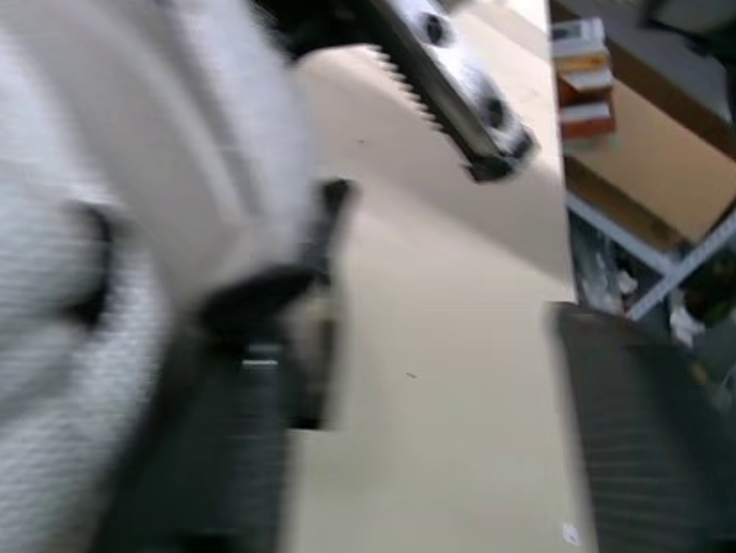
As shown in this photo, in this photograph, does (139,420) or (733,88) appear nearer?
(139,420)

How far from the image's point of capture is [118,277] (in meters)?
0.07

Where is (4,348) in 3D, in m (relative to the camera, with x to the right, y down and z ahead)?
(-0.032, 0.006, 0.061)

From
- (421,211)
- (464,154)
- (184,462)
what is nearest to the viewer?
(184,462)

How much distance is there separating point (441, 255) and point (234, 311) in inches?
5.13

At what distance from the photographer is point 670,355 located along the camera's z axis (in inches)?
3.22

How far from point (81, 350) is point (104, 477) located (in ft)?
0.04

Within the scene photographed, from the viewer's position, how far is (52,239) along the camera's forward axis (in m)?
0.06

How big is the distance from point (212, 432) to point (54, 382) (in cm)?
1.6

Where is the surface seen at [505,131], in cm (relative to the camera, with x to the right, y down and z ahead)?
(2.5, -2.7, 12.9)

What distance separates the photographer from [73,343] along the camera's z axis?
6.7cm

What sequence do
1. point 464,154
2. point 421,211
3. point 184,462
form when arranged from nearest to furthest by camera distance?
point 184,462 < point 464,154 < point 421,211

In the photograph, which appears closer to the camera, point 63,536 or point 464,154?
point 63,536

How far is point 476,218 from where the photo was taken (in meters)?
0.23

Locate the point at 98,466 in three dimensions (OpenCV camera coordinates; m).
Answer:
(-0.026, 0.019, 0.068)

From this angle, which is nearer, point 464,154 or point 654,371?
point 654,371

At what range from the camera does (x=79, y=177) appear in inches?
2.69

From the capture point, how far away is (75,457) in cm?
6.6

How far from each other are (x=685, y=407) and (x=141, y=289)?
0.06 metres

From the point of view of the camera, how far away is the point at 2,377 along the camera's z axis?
2.41 inches

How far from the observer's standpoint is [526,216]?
0.25 meters

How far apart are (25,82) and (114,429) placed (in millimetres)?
36

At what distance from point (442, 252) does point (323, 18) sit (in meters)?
0.09
